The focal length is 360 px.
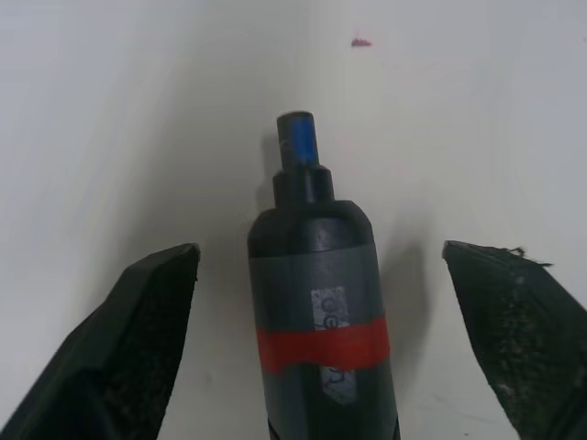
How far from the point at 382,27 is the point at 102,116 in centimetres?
9.4

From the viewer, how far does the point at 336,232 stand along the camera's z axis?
0.09 meters

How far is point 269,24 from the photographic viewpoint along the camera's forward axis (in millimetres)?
116

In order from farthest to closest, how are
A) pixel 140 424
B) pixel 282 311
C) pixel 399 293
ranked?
pixel 399 293 → pixel 282 311 → pixel 140 424

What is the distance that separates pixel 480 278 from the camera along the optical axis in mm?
82

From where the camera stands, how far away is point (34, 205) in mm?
105

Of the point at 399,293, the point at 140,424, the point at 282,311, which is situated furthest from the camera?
the point at 399,293

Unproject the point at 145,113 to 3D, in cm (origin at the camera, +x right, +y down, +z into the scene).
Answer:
(-4.6, -3.4, 11.0)

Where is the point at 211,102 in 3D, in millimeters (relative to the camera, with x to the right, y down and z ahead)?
(-26, -38, 112)

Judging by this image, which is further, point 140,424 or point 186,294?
point 186,294

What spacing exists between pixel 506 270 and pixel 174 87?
103mm

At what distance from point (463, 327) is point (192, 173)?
0.312 feet

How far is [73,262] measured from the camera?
0.10 m

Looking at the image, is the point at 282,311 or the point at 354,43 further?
the point at 354,43

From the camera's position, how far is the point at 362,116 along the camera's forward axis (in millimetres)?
115

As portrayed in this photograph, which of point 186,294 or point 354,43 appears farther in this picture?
point 354,43

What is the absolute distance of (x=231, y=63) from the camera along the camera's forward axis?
0.373 ft

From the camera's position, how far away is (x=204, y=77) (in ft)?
0.37

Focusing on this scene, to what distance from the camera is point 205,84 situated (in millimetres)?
113

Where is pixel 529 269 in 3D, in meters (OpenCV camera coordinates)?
(0.047, 0.009, 0.071)

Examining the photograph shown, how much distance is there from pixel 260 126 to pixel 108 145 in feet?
0.15

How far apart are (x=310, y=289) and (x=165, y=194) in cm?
5.5

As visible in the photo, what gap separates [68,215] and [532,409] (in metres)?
0.12
